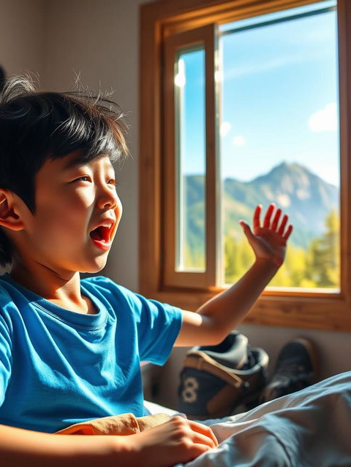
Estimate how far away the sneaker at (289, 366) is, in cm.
176.5
